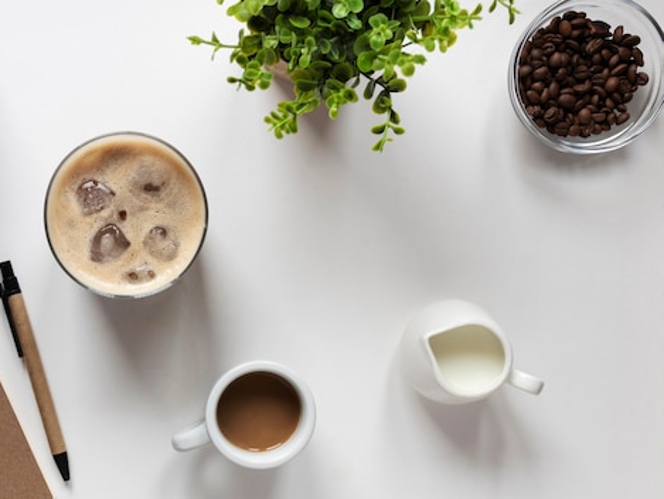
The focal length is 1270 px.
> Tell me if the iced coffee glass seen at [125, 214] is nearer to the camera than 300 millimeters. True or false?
false
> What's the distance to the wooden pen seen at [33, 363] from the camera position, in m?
about 0.713 meters
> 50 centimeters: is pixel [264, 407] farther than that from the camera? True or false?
true
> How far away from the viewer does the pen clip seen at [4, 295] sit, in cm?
about 71.1 centimeters
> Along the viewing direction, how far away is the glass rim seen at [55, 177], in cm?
about 67.6 centimeters
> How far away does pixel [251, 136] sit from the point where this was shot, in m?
about 0.721 meters
